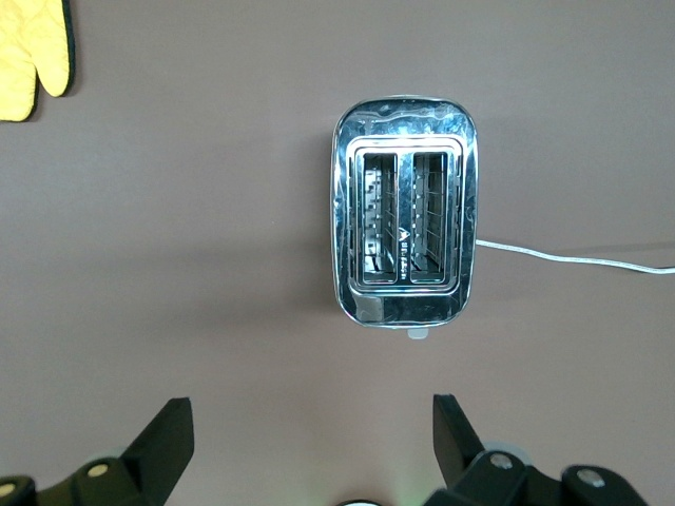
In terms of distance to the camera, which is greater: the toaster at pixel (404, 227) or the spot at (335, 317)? The spot at (335, 317)
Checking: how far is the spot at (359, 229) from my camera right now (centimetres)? About 44.1 cm
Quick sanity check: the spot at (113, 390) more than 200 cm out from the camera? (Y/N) N
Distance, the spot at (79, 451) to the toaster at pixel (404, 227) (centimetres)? About 68.9 cm
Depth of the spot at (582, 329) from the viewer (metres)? About 0.641 m
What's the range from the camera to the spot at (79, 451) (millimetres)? About 698 mm
